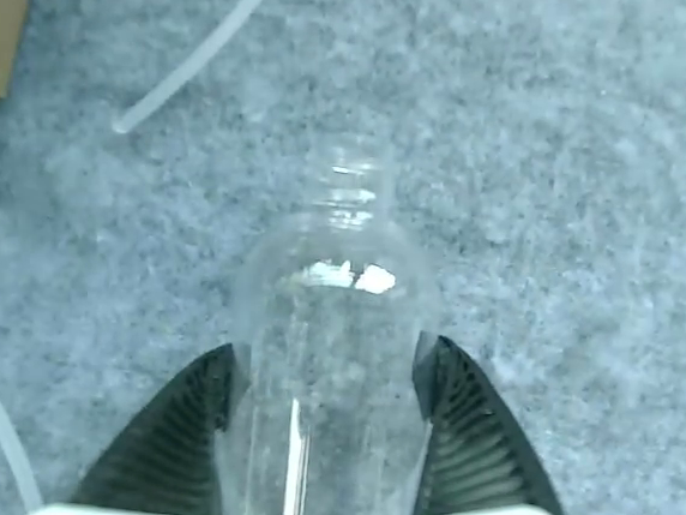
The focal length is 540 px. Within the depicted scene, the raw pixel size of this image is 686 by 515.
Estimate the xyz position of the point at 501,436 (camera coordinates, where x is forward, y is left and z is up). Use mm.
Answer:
(94, -28, -31)

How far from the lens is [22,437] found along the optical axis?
0.143 meters

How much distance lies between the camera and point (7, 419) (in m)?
0.142

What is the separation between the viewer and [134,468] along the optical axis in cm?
8.7

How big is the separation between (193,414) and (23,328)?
6.7 cm

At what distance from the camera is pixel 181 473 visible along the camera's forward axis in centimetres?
8.9

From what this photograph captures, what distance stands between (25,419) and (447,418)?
11.1 centimetres

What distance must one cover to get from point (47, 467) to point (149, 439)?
71 millimetres

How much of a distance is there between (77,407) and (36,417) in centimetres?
1.1

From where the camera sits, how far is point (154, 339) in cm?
14.3

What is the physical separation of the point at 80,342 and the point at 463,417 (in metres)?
0.100

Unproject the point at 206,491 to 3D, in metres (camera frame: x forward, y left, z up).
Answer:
(0.087, 0.022, -0.037)

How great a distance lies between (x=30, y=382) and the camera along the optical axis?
14.2 cm

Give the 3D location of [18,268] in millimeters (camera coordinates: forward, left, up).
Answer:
(140, 83, -3)

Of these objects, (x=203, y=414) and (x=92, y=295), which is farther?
(x=92, y=295)

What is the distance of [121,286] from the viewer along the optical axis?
14.2cm

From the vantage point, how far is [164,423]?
98 mm

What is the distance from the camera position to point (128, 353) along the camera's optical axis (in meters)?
0.143
